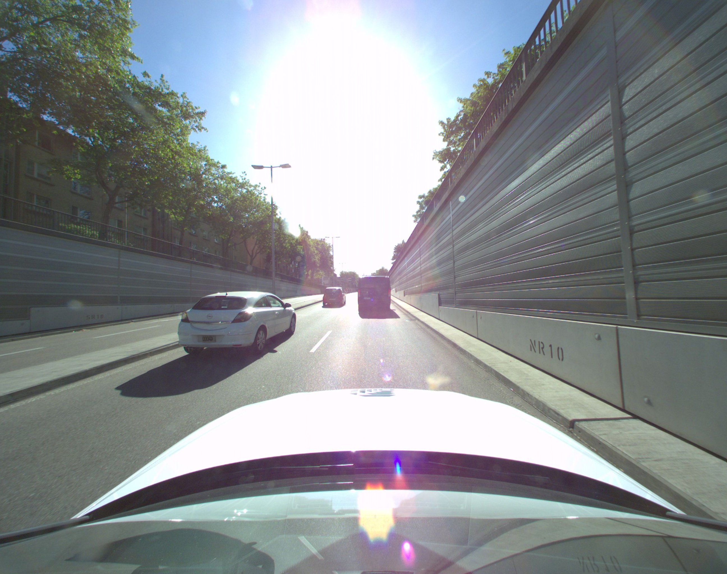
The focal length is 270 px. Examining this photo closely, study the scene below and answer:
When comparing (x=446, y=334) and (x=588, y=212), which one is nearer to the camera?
(x=588, y=212)

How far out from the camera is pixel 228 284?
2684 cm

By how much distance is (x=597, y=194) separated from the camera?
323 cm

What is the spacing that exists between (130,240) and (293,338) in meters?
35.7

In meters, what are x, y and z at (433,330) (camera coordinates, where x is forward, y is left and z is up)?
(9.09, -2.17, -1.50)

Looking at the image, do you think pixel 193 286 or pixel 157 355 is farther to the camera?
pixel 193 286

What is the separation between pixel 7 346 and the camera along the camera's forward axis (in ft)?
29.9

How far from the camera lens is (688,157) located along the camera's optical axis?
7.55ft

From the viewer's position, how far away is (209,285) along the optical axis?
23.6 meters

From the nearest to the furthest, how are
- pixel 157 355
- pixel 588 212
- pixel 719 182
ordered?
pixel 719 182 → pixel 588 212 → pixel 157 355

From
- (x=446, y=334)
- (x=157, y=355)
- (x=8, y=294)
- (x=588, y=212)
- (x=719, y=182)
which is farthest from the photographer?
(x=8, y=294)

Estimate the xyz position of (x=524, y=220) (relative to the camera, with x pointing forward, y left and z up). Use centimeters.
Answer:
(477, -273, 112)

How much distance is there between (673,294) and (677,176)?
103cm

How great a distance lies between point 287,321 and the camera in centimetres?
838

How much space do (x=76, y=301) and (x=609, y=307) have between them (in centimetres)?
1943

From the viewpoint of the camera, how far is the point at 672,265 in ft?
8.01

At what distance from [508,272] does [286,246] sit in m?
48.3

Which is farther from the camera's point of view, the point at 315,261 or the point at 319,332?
the point at 315,261

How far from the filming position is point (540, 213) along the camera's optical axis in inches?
170

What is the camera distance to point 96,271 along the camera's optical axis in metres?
14.0

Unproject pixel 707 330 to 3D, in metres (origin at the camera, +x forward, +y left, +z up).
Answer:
(2.20, -2.74, -0.36)

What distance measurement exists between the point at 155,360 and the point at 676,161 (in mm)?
8500

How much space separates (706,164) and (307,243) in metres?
68.3
